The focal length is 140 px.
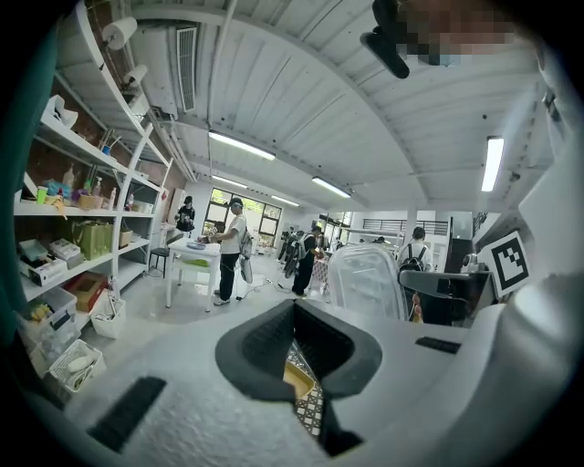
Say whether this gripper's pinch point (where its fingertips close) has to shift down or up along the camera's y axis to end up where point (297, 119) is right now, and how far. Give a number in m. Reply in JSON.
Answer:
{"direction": "up", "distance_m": 1.783}

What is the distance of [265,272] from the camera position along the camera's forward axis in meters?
3.837

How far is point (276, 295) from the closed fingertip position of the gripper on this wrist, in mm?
2639

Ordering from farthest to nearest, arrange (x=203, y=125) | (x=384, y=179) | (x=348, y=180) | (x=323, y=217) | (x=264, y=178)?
(x=323, y=217), (x=264, y=178), (x=348, y=180), (x=384, y=179), (x=203, y=125)

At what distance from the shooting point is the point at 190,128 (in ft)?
6.765

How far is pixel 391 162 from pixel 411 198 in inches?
65.41

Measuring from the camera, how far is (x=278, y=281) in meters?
3.281

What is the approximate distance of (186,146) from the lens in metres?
2.803

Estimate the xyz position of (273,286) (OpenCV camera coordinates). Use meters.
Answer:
(-0.420, 1.181, 2.891)

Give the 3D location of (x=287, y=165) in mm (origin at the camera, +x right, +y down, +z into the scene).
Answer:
(-101, -1506, 2871)

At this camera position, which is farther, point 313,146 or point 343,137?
point 313,146

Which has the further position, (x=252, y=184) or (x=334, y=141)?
(x=252, y=184)

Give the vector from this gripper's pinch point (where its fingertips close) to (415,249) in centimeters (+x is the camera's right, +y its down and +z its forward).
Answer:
(157.7, 15.6, 130.9)

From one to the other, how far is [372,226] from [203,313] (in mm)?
6115

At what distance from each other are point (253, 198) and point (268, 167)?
1.686m

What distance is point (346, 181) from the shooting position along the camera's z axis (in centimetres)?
334.9

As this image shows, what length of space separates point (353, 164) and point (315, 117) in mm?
1340

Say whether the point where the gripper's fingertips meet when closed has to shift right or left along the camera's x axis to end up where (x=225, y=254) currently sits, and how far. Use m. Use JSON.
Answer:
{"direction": "left", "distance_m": 0.908}

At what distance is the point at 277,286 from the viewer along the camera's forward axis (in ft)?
9.662

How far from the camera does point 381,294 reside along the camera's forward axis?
0.614ft

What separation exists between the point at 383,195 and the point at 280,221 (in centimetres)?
347.1

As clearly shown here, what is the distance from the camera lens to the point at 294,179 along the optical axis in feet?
12.670

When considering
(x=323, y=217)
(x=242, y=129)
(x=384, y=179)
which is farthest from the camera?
(x=323, y=217)

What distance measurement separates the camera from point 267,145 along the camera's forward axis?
8.257 ft

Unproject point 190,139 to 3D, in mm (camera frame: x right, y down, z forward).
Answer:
(-2462, -2277, 2477)

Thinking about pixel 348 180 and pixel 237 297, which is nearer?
pixel 237 297

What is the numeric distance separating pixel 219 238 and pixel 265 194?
3.616 meters
